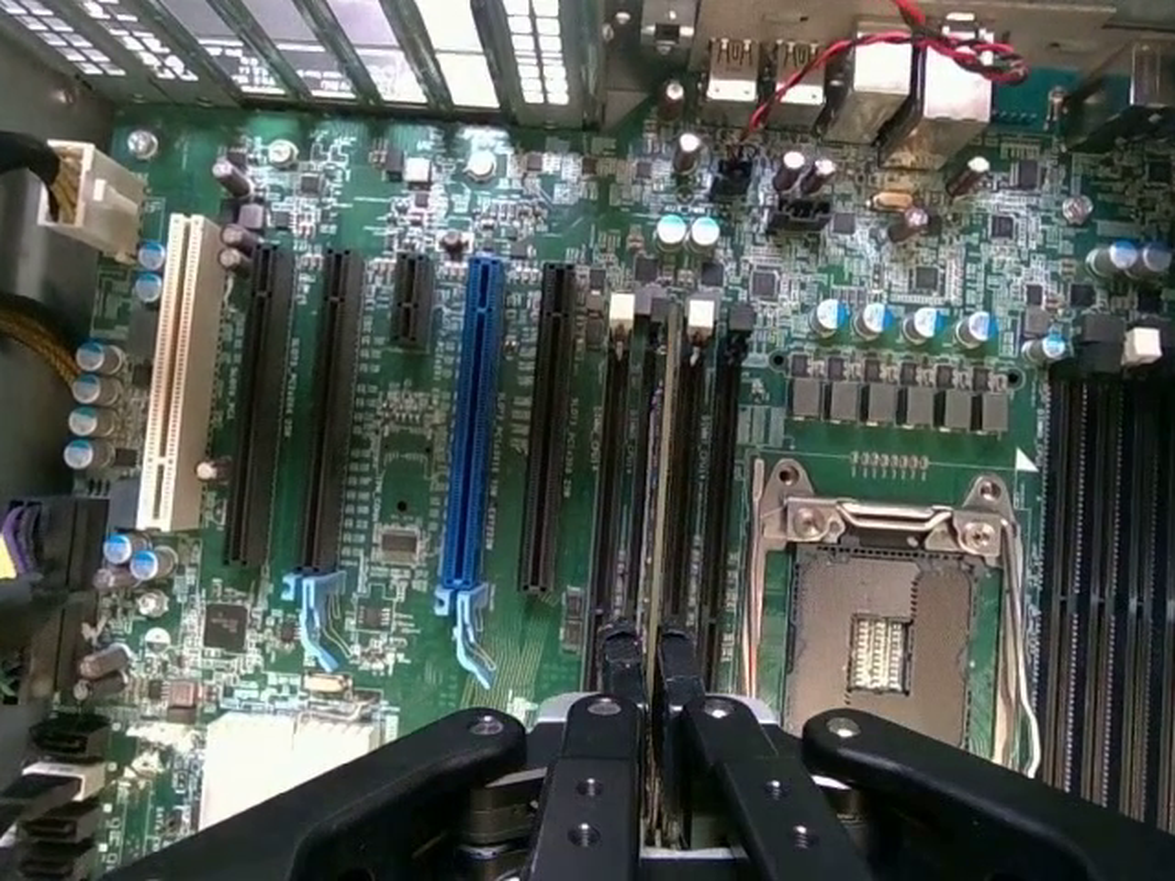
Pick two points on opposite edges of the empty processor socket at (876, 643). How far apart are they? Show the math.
Real size ≈ 4.7 cm
Endpoints: (795, 638), (965, 649)
Apparent size = sqrt((965 - 795)^2 + (649 - 638)^2) = 170 px
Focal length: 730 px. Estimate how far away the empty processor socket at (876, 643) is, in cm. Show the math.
Distance from the camera = focal length * real size / apparent size = 730 * 4.7 / 170 = 20.2 cm
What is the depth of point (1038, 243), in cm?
20.4
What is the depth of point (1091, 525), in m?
0.195
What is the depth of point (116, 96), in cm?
20.8
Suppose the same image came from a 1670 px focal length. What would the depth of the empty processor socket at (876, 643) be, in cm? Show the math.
Distance from the camera = focal length * real size / apparent size = 1670 * 4.7 / 170 = 46.2 cm
